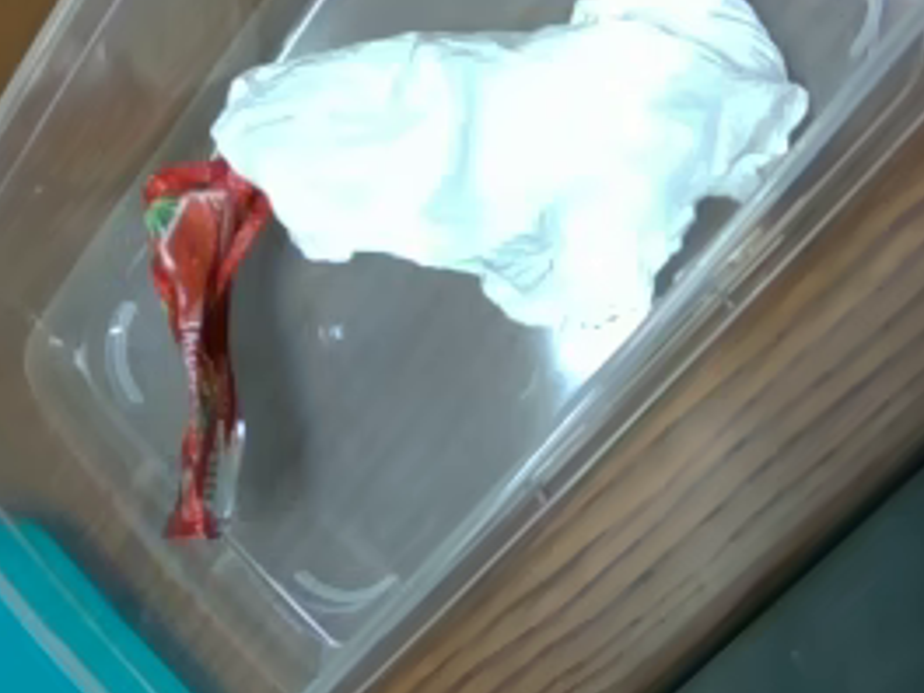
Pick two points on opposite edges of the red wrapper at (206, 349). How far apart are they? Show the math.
Real size ≈ 13.2 cm
Edges: (206, 162), (206, 537)
Size in the image = 537 - 162 = 375 px
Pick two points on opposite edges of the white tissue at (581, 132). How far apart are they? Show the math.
Real size ≈ 15.7 cm
Edges: (312, 258), (772, 44)
Size in the image = √((772 - 312)² + (258 - 44)²) = 507 px
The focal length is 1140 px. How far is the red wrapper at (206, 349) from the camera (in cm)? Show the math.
Distance from the camera = focal length · real size / size in the image = 1140 · 13.2 / 375 = 40.1 cm
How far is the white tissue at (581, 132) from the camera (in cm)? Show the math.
Distance from the camera = focal length · real size / size in the image = 1140 · 15.7 / 507 = 35.3 cm
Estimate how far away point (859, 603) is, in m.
0.331
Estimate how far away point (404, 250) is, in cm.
37.1
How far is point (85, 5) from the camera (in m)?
0.321
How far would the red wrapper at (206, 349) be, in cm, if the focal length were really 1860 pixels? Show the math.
Distance from the camera = focal length · real size / size in the image = 1860 · 13.2 / 375 = 65.5 cm
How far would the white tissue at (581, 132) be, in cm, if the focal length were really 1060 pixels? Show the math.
Distance from the camera = focal length · real size / size in the image = 1060 · 15.7 / 507 = 32.8 cm
